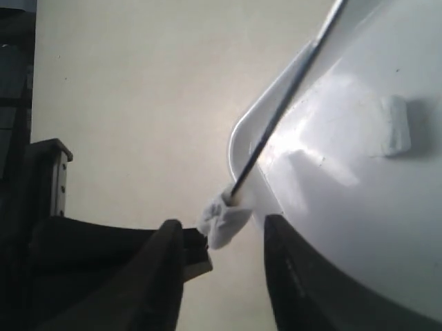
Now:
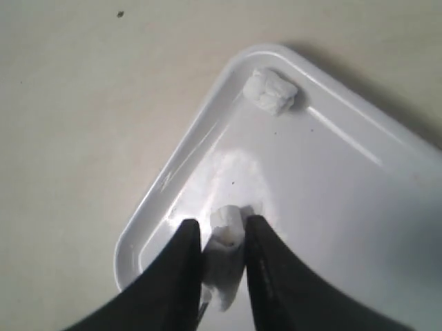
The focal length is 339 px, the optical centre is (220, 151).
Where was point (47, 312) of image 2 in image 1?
[154, 187]
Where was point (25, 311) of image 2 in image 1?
[134, 185]
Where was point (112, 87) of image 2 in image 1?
out of view
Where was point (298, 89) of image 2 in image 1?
out of view
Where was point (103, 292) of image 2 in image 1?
[212, 176]
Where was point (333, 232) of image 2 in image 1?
out of view
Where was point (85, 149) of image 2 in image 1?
[203, 31]
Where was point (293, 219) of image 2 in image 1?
out of view
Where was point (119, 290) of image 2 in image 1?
[232, 176]
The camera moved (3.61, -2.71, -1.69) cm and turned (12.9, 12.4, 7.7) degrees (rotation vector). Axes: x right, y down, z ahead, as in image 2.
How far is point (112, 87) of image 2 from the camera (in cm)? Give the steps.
In image 1: out of view, so can't triangulate
Depth by eye ≈ 29.2 cm
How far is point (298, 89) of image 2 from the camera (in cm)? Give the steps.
In image 1: out of view, so can't triangulate
Depth by eye ≈ 18.2 cm
